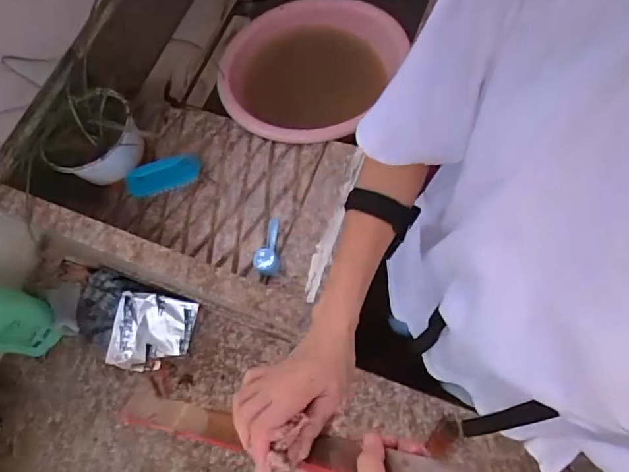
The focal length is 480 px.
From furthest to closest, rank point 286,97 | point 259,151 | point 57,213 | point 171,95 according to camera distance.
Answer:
point 286,97, point 171,95, point 259,151, point 57,213

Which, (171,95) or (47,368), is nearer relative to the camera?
(47,368)

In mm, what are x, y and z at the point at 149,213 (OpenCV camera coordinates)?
(-275, -38, 793)

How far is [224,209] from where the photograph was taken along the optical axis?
2.553 ft

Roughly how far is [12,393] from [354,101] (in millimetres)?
1000

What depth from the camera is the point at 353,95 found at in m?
1.24

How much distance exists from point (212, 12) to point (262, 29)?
0.18 metres

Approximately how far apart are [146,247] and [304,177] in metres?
0.27

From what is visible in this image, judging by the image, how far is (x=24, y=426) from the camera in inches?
33.43

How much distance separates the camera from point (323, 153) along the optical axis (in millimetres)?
778

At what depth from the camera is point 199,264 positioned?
0.69 m

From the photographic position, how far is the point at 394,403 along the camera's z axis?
33.15 inches

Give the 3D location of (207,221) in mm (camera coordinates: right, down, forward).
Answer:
(-175, -23, 778)

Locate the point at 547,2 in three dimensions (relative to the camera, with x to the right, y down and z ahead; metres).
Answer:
(0.131, -0.131, 0.268)

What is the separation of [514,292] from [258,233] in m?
0.46

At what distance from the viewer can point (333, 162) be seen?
765 millimetres

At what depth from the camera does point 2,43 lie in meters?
1.12

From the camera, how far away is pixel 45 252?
3.036 feet

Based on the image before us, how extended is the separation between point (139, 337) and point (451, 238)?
2.159 ft

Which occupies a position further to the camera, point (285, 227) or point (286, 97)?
point (286, 97)

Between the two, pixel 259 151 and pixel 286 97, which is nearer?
pixel 259 151

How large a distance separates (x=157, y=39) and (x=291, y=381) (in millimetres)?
881

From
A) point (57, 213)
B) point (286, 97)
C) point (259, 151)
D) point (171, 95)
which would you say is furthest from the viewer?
point (286, 97)
